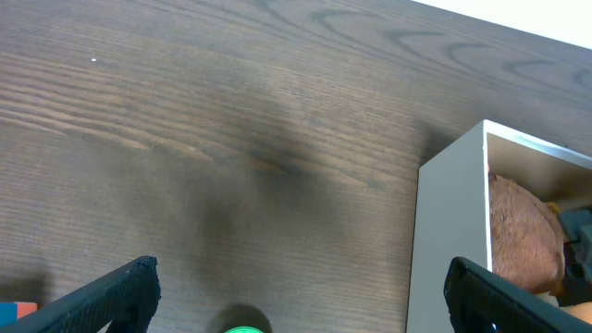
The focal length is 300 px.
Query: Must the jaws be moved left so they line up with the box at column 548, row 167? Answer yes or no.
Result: No.
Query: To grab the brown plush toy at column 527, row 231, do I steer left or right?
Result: Right.
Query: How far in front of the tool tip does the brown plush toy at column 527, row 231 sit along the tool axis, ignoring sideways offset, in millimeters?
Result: 126 millimeters.
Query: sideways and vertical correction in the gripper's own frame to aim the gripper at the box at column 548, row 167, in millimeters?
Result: Right 237 millimeters and down 53 millimeters.
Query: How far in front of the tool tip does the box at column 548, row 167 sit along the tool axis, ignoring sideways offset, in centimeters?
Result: 18.3 centimeters.
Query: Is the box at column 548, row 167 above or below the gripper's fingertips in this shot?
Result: Above.
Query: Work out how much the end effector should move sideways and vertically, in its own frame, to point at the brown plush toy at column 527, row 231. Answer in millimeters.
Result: Right 188 millimeters and down 83 millimeters.
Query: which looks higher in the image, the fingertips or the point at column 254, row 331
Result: The fingertips.
